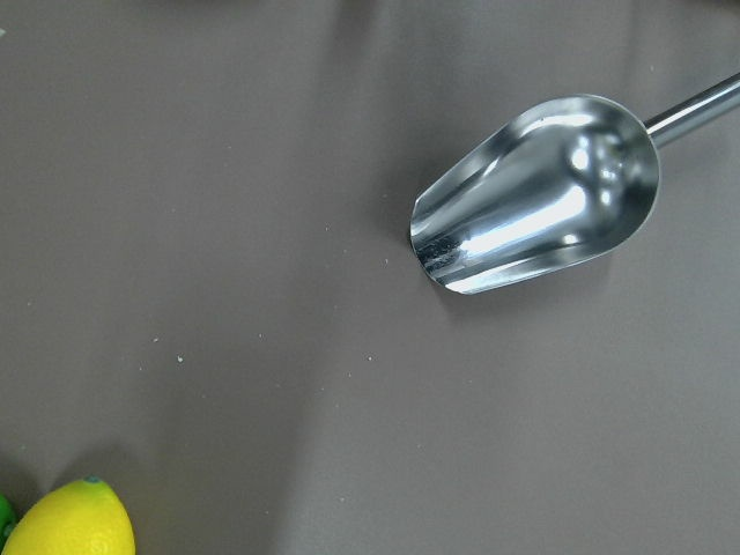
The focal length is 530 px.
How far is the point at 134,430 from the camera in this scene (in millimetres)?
330

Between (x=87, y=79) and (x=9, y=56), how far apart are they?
5.4 cm

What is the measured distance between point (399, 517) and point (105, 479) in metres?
0.182

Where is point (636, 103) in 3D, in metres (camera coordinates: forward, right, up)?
(0.359, 0.178, 0.116)

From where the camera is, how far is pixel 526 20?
0.362 metres

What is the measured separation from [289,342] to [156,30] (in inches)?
8.84

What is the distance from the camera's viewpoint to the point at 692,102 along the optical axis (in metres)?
0.315

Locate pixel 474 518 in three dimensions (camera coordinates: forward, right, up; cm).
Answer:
(33.1, 6.4, -15.0)

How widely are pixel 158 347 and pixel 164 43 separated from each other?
0.200 m

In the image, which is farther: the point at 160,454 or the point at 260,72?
the point at 260,72

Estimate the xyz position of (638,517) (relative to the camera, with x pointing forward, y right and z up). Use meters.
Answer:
(0.333, 0.167, -0.151)

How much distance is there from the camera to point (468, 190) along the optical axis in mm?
337

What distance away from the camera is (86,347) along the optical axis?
13.13 inches

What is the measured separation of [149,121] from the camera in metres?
0.348

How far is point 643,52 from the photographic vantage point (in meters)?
0.363

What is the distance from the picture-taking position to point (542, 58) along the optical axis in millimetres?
360

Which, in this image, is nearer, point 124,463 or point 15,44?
point 124,463

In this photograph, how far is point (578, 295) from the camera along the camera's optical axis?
345 millimetres

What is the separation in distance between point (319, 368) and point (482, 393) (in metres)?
0.104

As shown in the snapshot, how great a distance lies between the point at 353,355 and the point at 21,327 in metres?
0.208
